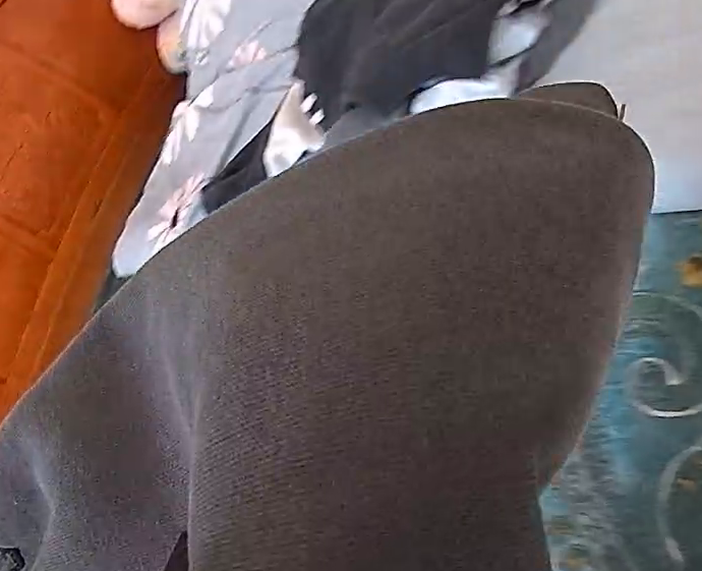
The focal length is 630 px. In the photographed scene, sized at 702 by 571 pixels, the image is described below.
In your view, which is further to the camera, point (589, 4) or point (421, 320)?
point (589, 4)

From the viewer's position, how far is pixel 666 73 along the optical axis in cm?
43.5

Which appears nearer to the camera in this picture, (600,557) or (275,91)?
(600,557)

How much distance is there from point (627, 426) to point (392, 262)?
0.341 metres

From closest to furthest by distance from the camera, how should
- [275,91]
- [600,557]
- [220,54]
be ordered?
[600,557]
[275,91]
[220,54]

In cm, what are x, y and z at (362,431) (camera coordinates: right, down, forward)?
(0.2, 2.1, 9.0)

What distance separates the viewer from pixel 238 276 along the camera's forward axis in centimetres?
10.7

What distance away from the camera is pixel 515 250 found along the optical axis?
0.321ft

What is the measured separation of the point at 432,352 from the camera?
9.3cm

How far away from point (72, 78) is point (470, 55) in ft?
3.280

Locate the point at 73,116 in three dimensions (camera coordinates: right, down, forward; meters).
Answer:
(-0.581, -0.379, 1.213)

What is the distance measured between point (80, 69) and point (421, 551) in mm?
1397

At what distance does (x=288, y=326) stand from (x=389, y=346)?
17mm

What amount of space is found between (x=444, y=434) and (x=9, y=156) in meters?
1.262

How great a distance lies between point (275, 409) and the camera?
0.308 ft

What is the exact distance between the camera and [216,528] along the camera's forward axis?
89 millimetres

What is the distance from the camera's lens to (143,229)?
0.934 meters

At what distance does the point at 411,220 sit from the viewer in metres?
0.102

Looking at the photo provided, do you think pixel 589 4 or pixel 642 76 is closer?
pixel 642 76

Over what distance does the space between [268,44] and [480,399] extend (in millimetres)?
945

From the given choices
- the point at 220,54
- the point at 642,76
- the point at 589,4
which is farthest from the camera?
the point at 220,54

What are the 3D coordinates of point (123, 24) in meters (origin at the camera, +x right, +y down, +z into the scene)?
(-0.517, -0.627, 1.309)

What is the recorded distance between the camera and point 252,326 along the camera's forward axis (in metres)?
0.101
